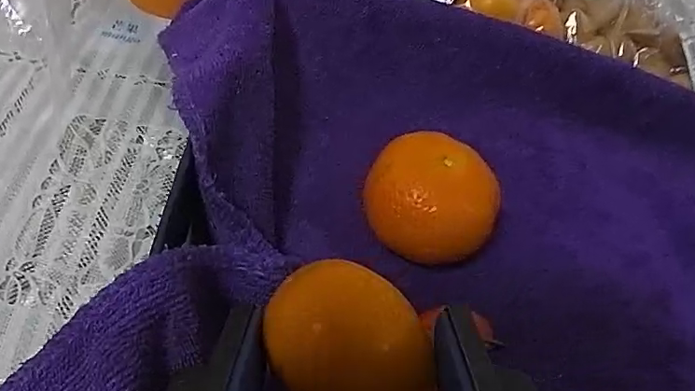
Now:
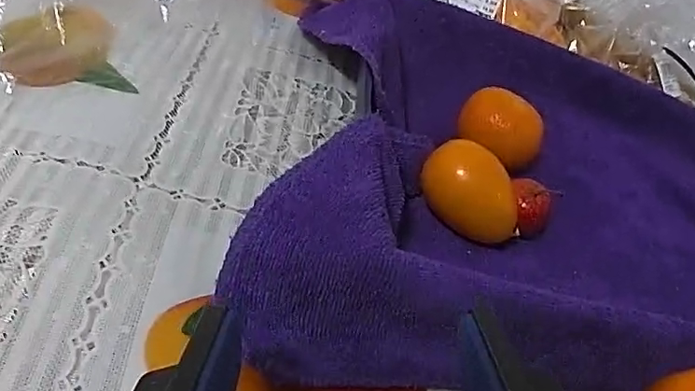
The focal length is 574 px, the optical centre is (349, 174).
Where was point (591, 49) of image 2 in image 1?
[597, 25]
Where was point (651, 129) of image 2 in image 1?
[674, 143]
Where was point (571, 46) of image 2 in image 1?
[567, 23]
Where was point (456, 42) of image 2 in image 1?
[386, 41]
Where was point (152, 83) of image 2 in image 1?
out of view
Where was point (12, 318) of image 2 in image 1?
out of view
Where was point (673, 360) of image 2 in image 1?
out of view
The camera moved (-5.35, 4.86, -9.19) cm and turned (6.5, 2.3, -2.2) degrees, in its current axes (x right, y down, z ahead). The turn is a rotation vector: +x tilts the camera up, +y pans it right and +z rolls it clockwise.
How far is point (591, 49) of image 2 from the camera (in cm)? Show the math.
Same point in image 1: (597, 25)
Lens distortion: too large to triangulate
Depth: about 38.8 cm
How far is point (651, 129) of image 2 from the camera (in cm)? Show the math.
Same point in image 1: (674, 143)
Lens distortion: too large to triangulate
Depth: about 34.1 cm
